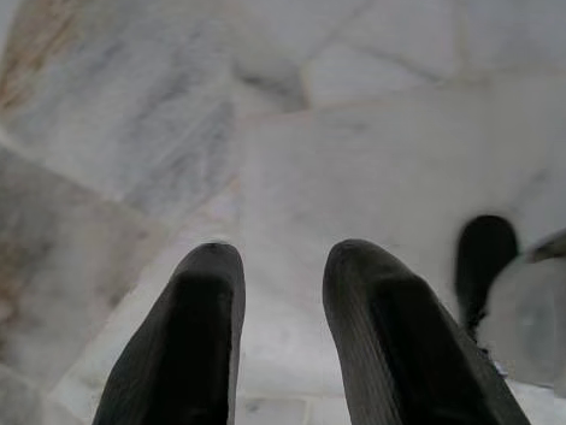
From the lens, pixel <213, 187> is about 685 mm away.
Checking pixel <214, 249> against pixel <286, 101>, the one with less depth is pixel <214, 249>.
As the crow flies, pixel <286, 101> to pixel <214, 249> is 599 mm.
